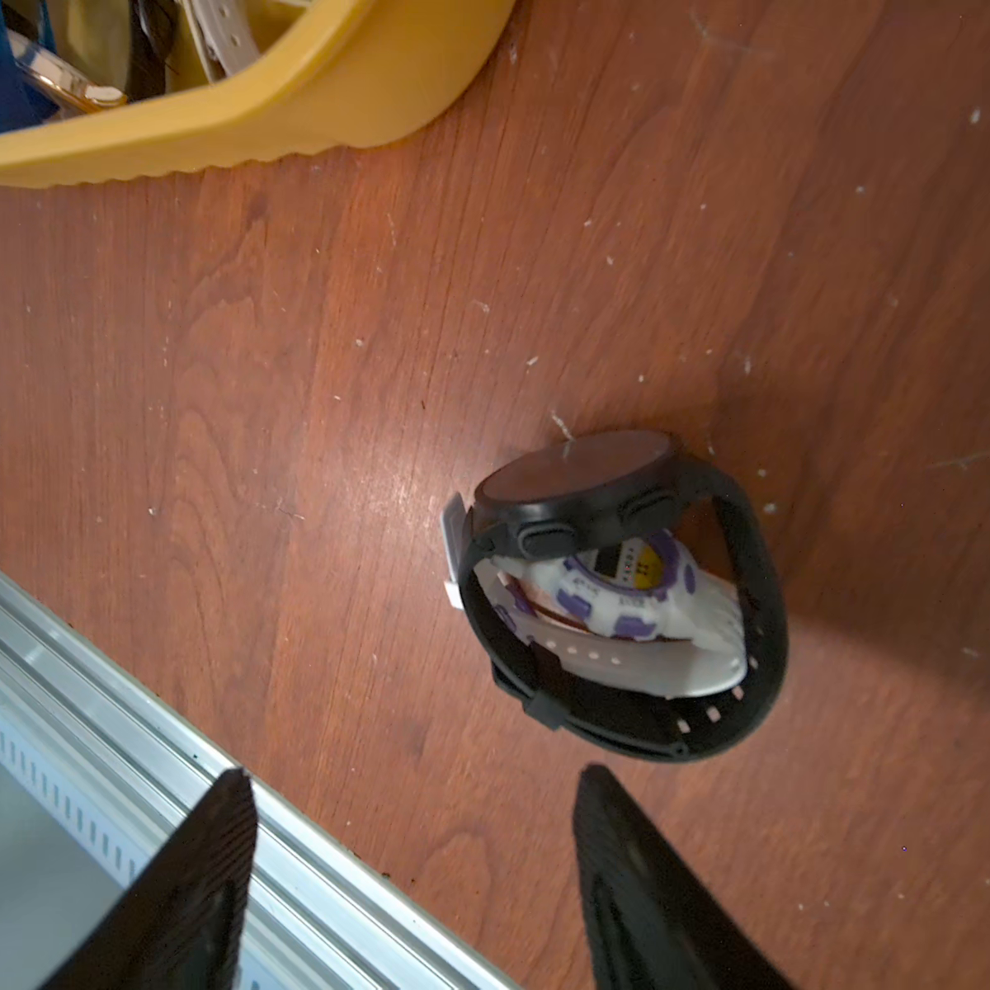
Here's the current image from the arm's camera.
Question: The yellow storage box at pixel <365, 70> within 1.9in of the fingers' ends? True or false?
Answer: False

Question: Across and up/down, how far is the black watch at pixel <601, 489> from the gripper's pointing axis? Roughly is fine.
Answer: 3cm right; 4cm up

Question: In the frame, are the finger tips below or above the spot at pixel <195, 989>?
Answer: Above

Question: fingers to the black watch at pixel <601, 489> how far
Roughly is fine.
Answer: 6cm

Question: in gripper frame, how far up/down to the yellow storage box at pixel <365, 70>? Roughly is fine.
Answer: 11cm up

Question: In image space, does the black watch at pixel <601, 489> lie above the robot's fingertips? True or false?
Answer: True

